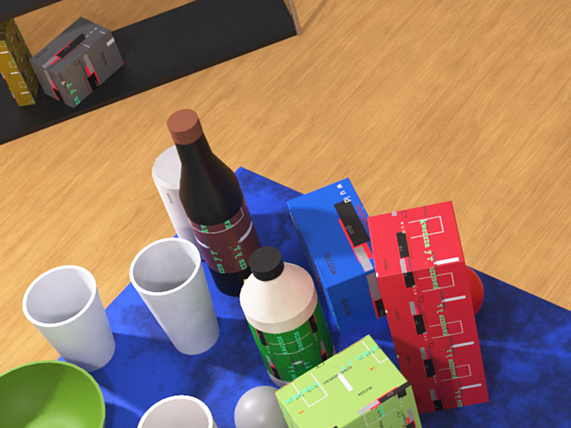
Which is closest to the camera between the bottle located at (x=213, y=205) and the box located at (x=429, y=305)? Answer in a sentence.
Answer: The box is nearer the lens.
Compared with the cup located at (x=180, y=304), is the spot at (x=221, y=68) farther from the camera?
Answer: Yes
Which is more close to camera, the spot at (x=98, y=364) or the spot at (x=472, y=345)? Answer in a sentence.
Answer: The spot at (x=472, y=345) is nearer the lens.
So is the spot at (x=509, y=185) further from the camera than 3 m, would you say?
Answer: No
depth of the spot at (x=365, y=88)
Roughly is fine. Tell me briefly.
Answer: Maybe 2.4 m.
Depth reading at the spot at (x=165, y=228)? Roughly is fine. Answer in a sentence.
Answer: That's 2.2 m.
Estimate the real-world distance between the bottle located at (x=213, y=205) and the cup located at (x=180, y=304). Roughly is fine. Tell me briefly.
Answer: Roughly 0.1 m in a straight line.
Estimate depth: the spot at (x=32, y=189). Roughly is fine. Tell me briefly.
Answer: Estimated at 2.4 m.
